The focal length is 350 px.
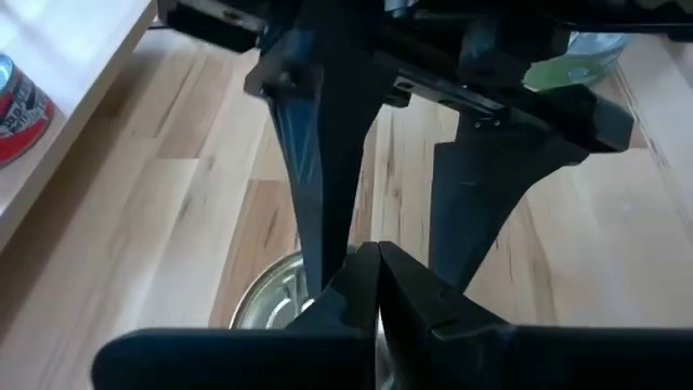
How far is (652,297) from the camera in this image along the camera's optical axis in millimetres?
177

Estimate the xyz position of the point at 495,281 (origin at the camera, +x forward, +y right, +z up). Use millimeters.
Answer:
(191, 80, -45)

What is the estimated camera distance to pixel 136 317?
0.663 ft

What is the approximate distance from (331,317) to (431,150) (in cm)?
20.0

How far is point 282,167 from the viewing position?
249 millimetres

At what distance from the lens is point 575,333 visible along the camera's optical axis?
3.5 centimetres

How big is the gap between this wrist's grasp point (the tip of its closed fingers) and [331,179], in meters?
0.03

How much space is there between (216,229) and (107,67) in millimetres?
161

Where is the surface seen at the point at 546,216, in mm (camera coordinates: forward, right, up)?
(207, 117, -11)

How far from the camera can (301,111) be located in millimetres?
113

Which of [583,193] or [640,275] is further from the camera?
[583,193]

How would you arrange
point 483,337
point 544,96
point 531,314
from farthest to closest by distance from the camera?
point 531,314 → point 544,96 → point 483,337

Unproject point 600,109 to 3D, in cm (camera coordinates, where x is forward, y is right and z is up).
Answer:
(13.1, 9.5, 3.3)

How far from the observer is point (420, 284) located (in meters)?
0.07

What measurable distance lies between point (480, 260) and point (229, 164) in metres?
0.19

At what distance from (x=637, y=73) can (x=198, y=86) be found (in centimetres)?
35.2

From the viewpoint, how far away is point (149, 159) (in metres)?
0.27

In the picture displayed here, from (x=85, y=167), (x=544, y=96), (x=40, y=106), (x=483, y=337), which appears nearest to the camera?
(x=483, y=337)

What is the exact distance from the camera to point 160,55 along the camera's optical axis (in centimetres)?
34.1

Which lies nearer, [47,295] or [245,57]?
[47,295]

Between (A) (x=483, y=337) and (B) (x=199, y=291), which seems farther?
(B) (x=199, y=291)

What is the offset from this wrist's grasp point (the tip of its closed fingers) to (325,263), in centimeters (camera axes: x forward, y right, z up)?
(0.0, -1.7, -0.1)

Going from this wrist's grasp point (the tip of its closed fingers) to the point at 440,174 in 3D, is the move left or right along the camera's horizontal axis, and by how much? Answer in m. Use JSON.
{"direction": "right", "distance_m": 0.032}

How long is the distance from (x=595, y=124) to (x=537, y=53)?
0.05 meters

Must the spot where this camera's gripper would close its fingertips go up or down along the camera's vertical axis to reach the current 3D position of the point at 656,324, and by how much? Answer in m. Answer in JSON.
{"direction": "down", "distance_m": 0.043}

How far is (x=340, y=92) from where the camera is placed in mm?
94

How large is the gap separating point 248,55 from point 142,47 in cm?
12.2
